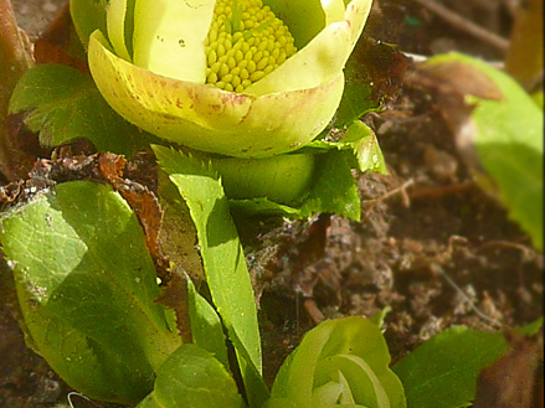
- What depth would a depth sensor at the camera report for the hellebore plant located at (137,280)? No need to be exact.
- 27 cm.
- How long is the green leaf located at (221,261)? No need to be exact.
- 4 cm.
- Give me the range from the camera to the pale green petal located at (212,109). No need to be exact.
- 25 cm.
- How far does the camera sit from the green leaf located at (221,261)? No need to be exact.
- 26 cm.
